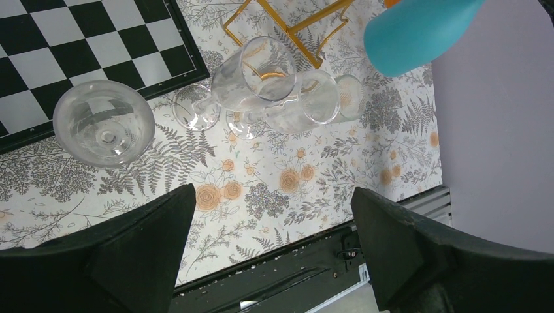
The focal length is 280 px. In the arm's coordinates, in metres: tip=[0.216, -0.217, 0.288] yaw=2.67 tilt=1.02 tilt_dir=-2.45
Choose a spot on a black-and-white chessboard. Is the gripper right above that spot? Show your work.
Black-and-white chessboard: at (76, 42)
Where the gripper would land: (166, 177)
Gap right in the picture ≈ -0.104 m
Gap up in the picture ≈ 0.156 m
Picture right, in the arm's axes = (cos(yaw), sin(yaw)) = (cos(2.67), sin(2.67)) = (-0.891, 0.454)
Picture up, in the arm's axes = (-sin(yaw), cos(yaw)) = (-0.454, -0.891)
Move = gap right * picture right + gap up * picture up = -0.104 * (-0.891, 0.454) + 0.156 * (-0.454, -0.891) = (0.022, -0.186) m
New position = tip + move = (0.216, -0.217) + (0.022, -0.186) = (0.238, -0.403) m
Distance to move = sqrt(0.022^2 + (-0.186)^2) = 0.187 m
Lined up (within 0.02 m)? 0.187 >= 0.02, so no
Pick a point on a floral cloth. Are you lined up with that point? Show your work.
Floral cloth: at (276, 180)
Where the gripper would land: (166, 177)
Gap right in the picture ≈ 0.175 m
Gap up in the picture ≈ -0.009 m
Picture right, in the arm's axes = (cos(yaw), sin(yaw)) = (cos(2.67), sin(2.67)) = (-0.891, 0.454)
Picture up, in the arm's axes = (-sin(yaw), cos(yaw)) = (-0.454, -0.891)
Move = gap right * picture right + gap up * picture up = 0.175 * (-0.891, 0.454) + (-0.009) * (-0.454, -0.891) = (-0.152, 0.087) m
New position = tip + move = (0.216, -0.217) + (-0.152, 0.087) = (0.064, -0.130) m
Distance to move = sqrt((-0.152)^2 + 0.087^2) = 0.175 m
Lined up (within 0.02 m)? 0.175 >= 0.02, so no
